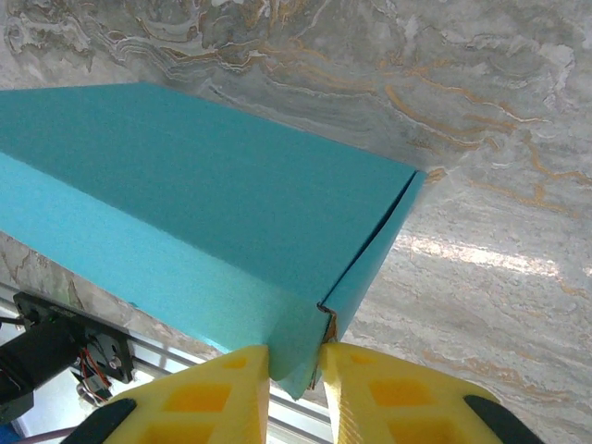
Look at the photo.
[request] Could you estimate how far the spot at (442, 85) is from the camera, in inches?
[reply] 6.6 inches
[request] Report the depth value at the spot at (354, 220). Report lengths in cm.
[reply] 12.0 centimeters
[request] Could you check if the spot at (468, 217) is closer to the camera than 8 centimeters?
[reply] No
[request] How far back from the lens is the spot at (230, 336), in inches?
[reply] 3.9 inches
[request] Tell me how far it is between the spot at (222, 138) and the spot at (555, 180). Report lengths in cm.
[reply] 15.3 centimeters
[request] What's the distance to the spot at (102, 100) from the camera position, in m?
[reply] 0.183 meters
